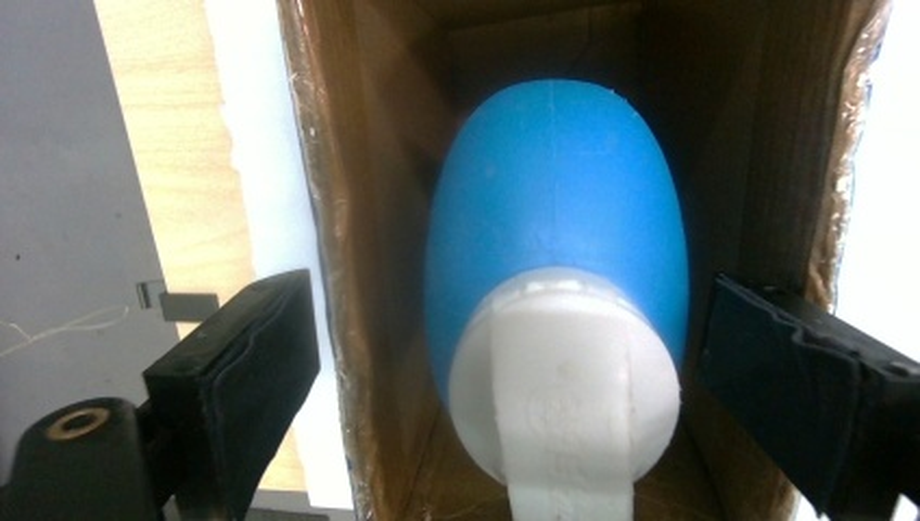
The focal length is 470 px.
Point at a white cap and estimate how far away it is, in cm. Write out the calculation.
Position in the image: (567, 387)
Edge pixels: (450, 394), (678, 394)
Span in pixels = 678 - 450 = 228 px
Physical span ≈ 2.9 cm
Distance from the camera = focal length · physical span / span in pixels = 470 · 2.9 / 228 = 6.0 cm
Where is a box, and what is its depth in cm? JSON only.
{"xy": [736, 70], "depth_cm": 11.4}
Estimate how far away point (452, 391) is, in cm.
6.2
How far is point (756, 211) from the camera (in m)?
0.10
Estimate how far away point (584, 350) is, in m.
0.06
